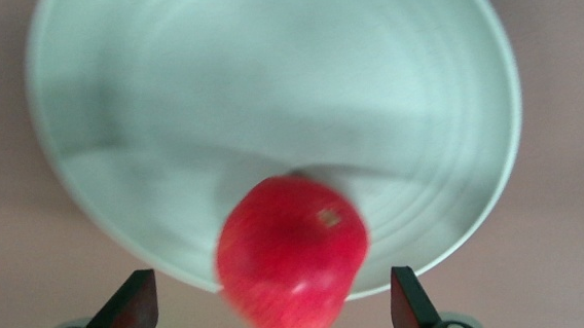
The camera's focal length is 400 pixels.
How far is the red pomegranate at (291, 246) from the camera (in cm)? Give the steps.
Actual size ≈ 6.8 cm
Edges: (253, 326), (322, 184)
Size in the image = √((322 − 253)² + (326 − 184)²) = 158 px
Depth = focal length × actual size / size in the image = 400 × 6.8 / 158 = 17.2 cm
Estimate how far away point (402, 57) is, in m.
0.179
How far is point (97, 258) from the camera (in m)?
0.287
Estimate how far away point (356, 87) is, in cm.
19.0
